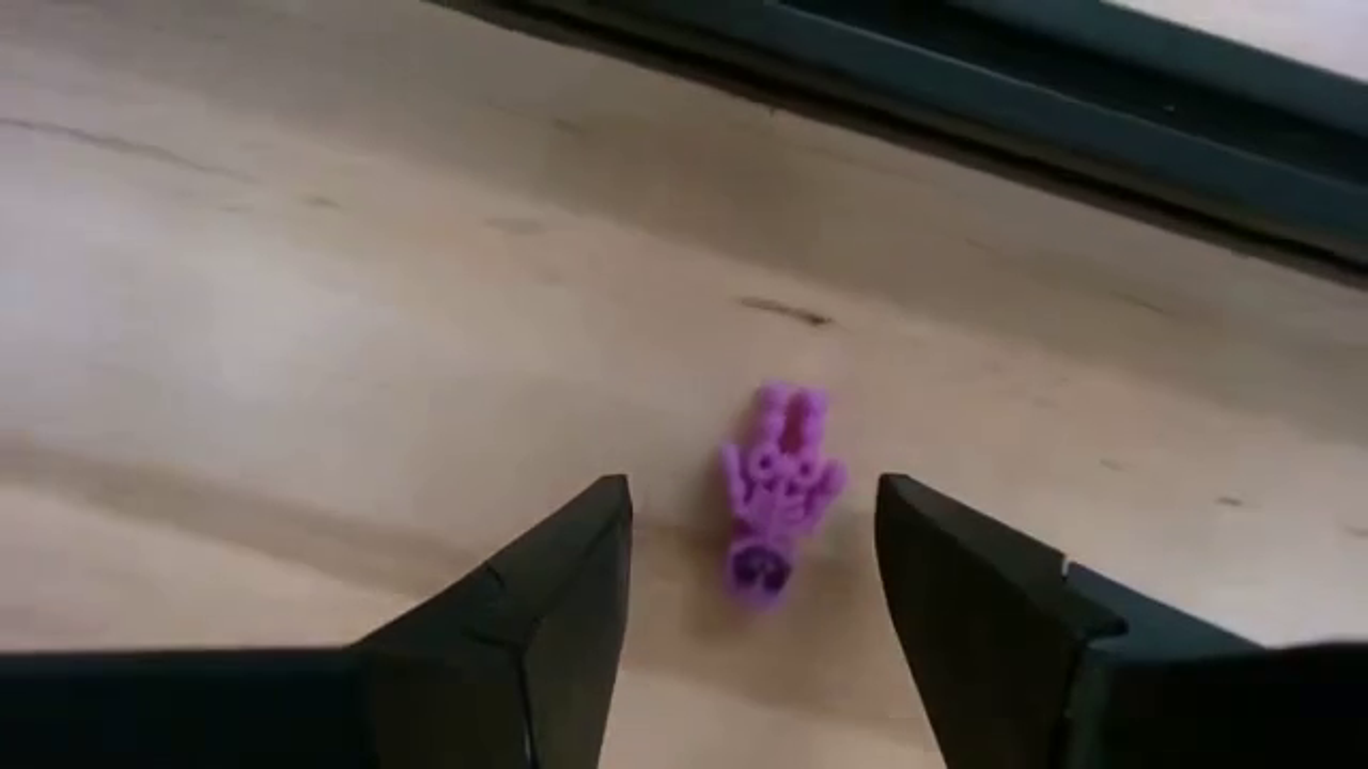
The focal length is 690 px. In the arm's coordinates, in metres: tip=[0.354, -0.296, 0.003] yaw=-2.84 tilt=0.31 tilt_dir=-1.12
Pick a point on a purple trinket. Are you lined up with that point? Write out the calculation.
Purple trinket: at (770, 494)
Spot straight below the gripper: (763, 495)
Offset right in the picture ≈ 0.001 m
Offset up in the picture ≈ 0.001 m
Picture right, in the arm's axes = (cos(yaw), sin(yaw)) = (cos(-2.84), sin(-2.84)) = (-0.955, -0.297)
Picture up, in the arm's axes = (-sin(yaw), cos(yaw)) = (0.297, -0.955)
Move = offset right · picture right + offset up · picture up = 0.001 · (-0.955, -0.297) + 0.001 · (0.297, -0.955) = (-0.001, -0.001) m
Goal = tip + move = (0.354, -0.296) + (-0.001, -0.001) = (0.353, -0.297) m
Length of the move = √((-0.001)² + (-0.001)²) = 0.001 m
Lined up (within 0.02 m)? 0.001 < 0.02, so yes
